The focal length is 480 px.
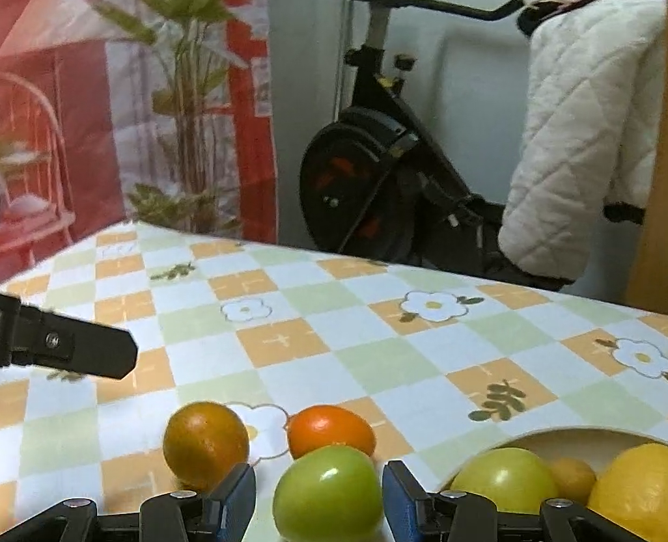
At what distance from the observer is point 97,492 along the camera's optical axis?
0.212 metres

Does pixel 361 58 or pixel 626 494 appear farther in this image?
pixel 361 58

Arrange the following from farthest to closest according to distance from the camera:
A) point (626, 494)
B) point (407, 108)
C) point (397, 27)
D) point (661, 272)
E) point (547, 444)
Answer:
point (397, 27), point (407, 108), point (661, 272), point (547, 444), point (626, 494)

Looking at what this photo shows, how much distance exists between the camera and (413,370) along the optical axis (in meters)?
0.314

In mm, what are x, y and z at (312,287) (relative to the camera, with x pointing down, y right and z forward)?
(14, -19, 433)

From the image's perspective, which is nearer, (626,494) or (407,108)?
(626,494)

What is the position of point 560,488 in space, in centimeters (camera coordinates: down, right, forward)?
(9.1, 10.1, 18.0)

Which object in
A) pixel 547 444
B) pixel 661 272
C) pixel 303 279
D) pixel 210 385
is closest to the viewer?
pixel 547 444

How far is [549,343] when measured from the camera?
1.126 feet

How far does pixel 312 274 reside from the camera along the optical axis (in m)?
0.457

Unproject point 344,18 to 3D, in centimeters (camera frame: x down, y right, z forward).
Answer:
(-87.9, 3.8, 151.7)

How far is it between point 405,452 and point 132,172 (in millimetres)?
904

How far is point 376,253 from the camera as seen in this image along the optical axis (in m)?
1.341

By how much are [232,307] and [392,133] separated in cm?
89.4

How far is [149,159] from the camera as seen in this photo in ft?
3.191

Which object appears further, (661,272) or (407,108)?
(407,108)

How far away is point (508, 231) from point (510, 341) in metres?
0.486

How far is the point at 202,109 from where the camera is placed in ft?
3.332

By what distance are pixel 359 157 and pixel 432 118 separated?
0.322 metres

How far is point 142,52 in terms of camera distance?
0.882 meters

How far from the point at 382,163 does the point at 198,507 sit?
3.806ft

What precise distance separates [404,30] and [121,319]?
133.4cm

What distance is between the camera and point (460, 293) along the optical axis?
42.3 centimetres
